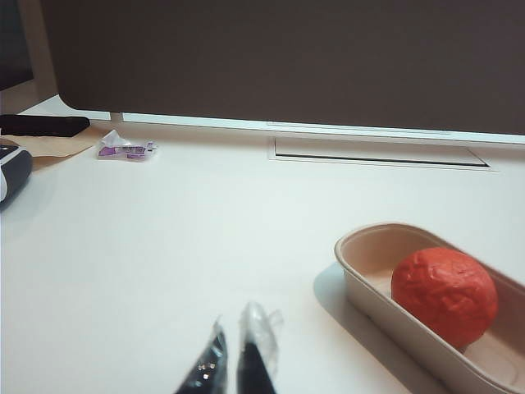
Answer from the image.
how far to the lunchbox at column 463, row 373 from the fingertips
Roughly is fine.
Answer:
Around 0.20 meters, I'd say.
